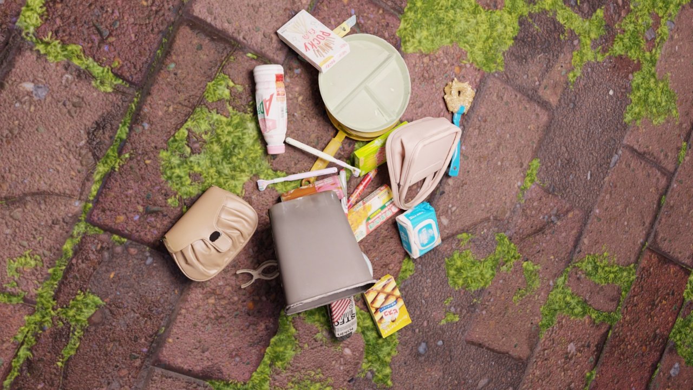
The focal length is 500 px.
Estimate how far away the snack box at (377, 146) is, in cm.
121.3
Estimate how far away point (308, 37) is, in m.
1.105
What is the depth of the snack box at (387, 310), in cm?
128.0
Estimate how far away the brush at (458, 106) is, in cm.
128.5
